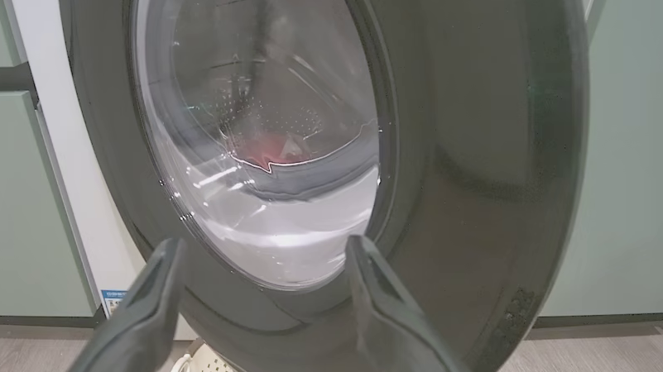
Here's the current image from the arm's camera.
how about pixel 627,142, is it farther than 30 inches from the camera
No
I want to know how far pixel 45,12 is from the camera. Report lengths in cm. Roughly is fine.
40 centimetres
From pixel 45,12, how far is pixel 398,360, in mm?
499 millimetres
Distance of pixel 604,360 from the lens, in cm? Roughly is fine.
77 centimetres
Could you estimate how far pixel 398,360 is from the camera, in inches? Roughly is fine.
3 inches
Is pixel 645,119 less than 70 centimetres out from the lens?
Yes
